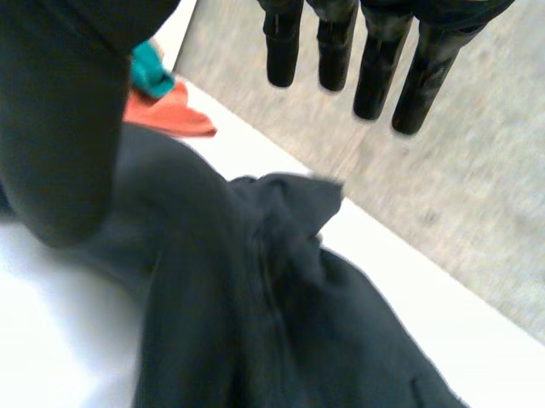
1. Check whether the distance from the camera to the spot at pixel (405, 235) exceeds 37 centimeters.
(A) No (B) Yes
B
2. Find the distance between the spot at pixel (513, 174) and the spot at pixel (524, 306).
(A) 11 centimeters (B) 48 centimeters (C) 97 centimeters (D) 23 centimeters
D
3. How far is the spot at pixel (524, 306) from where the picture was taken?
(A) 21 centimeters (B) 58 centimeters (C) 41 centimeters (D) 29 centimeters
B
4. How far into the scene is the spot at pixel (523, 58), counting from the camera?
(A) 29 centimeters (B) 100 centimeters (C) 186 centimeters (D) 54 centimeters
D
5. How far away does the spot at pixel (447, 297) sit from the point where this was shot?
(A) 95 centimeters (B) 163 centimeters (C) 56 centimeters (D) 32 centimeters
C
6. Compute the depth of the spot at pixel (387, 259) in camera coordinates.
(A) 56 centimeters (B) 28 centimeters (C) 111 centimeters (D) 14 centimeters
A
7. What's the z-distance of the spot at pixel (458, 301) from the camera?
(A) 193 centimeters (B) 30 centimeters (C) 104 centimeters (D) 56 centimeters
D
